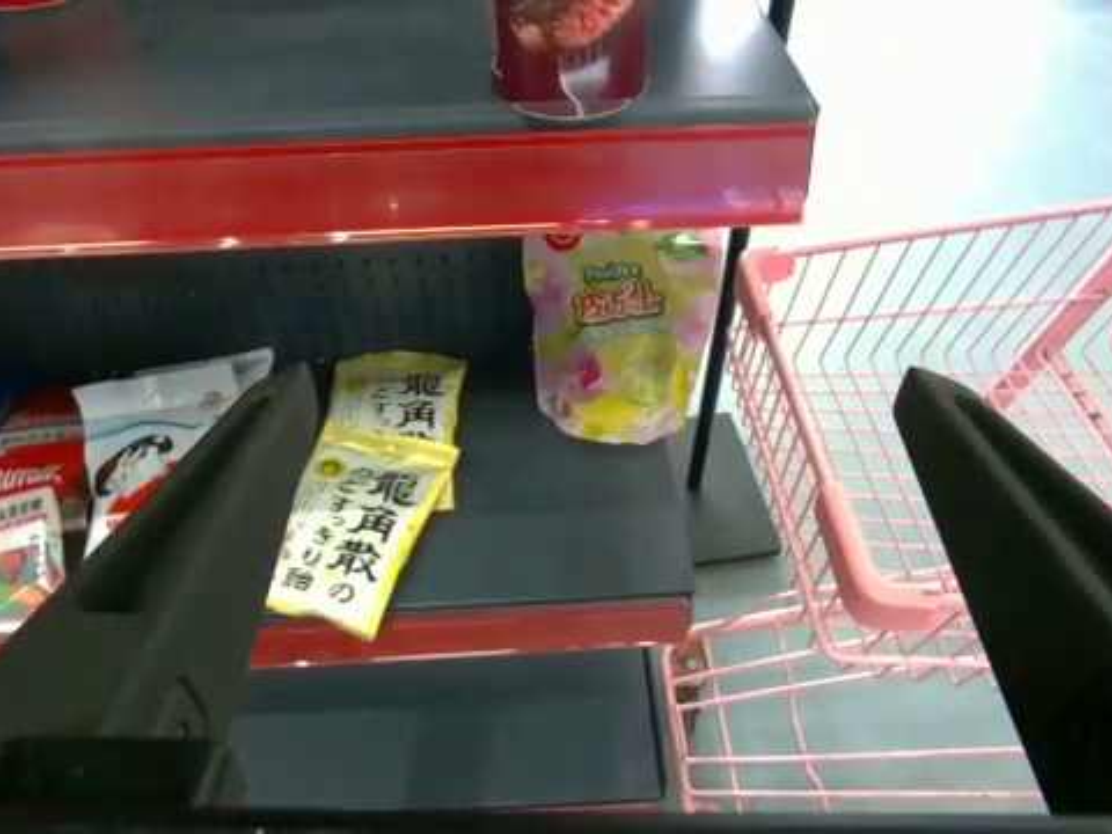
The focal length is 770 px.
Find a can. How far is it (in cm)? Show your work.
Pixel: (571, 70)
Edges: (494, 62), (647, 62)
Size in the image = 647 − 494 = 153 px
Actual size ≈ 5.9 cm
Depth = focal length × actual size / size in the image = 770 × 5.9 / 153 = 29.7 cm
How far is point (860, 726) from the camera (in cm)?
104.1
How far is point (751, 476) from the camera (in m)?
1.320
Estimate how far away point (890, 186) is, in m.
2.145
